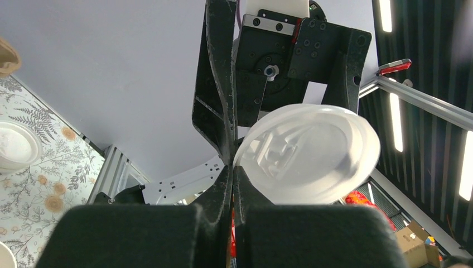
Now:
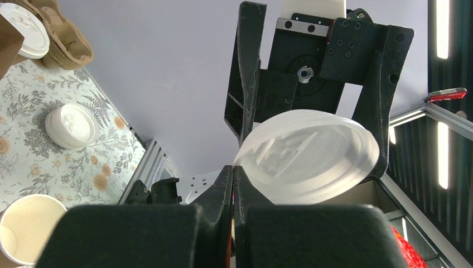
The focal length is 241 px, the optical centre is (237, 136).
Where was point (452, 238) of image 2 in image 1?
[410, 194]
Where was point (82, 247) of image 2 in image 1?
on the gripper
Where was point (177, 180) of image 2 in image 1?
[143, 187]
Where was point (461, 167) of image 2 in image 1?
[411, 130]
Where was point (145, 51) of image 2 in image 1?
[86, 50]
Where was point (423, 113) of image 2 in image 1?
[376, 86]
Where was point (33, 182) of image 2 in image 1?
out of view
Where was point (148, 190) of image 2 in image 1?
[113, 201]
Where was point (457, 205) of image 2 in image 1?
[411, 165]
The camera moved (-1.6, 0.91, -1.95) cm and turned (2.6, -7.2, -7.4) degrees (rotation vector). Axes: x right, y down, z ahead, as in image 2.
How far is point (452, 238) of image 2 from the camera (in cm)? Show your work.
In image 1: (410, 194)
Lens distortion: small
Corrected for the turn = (410, 194) rotated by (-2.6, 7.2, 7.4) degrees = (453, 239)
Shift in x = 453 - 452 = 1 px, too small to triangulate
Depth by eye ≈ 318.2 cm
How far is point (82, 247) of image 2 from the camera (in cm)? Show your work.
In image 1: it moves with the camera, so can't triangulate
Depth by eye ≈ 3.0 cm
